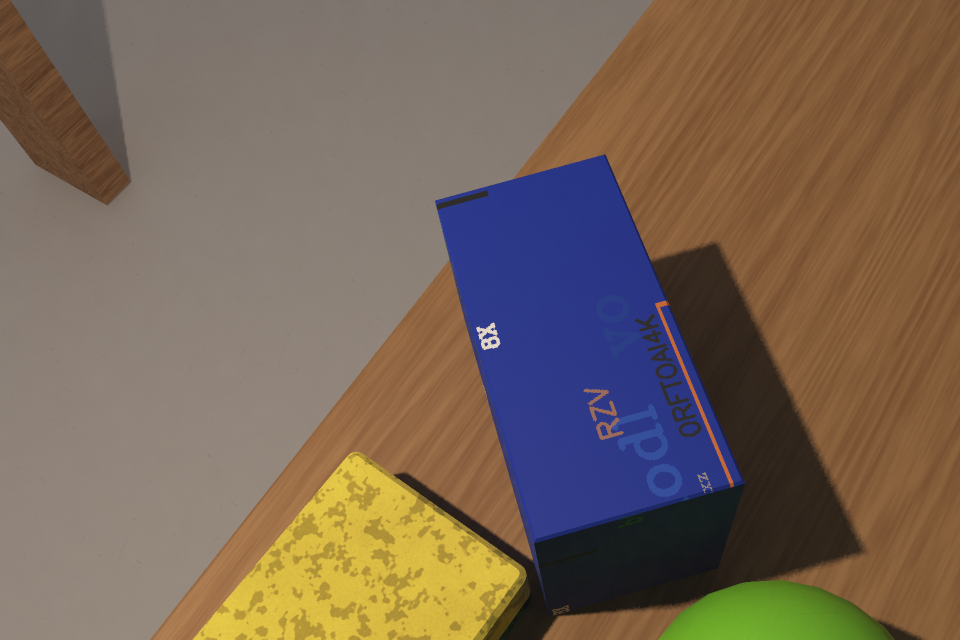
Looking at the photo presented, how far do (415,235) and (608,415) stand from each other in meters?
1.258

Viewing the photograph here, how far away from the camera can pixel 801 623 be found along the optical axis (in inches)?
9.78

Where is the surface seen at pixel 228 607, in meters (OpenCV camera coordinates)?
(-0.080, 0.091, 0.308)

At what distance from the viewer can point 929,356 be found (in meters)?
0.355

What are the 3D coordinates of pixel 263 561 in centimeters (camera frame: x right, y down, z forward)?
(-7.0, 7.8, 31.4)

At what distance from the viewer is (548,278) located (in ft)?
0.976

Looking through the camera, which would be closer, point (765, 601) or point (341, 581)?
point (765, 601)

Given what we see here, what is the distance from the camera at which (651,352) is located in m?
0.281

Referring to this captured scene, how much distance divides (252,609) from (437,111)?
1.405m

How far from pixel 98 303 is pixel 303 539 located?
4.321ft

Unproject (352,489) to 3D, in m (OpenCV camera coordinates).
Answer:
(-0.042, 0.056, 0.324)

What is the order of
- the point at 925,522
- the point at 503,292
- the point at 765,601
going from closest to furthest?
the point at 765,601 → the point at 503,292 → the point at 925,522

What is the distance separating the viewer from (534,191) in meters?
0.315

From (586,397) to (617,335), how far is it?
0.022m

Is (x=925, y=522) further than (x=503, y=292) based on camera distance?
Yes

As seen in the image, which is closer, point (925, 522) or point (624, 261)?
point (624, 261)

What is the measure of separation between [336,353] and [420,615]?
1.137m

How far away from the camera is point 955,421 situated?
341mm

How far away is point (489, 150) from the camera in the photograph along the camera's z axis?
1584mm

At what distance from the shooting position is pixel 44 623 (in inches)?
49.65

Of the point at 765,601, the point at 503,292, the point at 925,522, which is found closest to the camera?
the point at 765,601

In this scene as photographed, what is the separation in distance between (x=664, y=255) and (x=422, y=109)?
131.0 cm

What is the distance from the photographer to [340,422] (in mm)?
369
